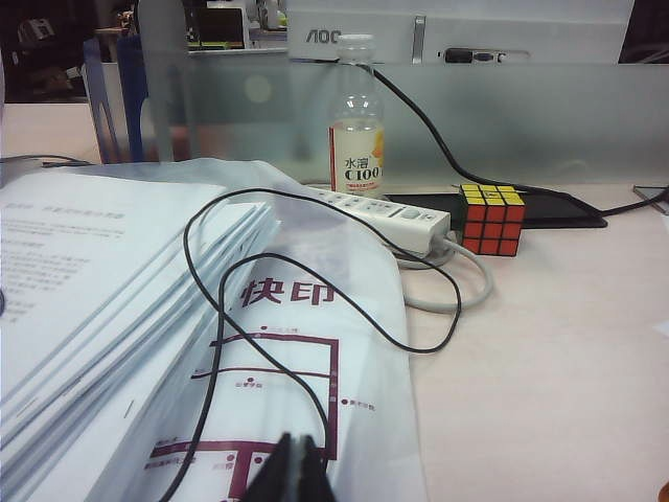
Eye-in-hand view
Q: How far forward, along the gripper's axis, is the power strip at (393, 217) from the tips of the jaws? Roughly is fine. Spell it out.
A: Fifteen inches
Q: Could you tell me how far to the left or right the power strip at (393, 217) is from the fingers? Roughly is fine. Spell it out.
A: Right two inches
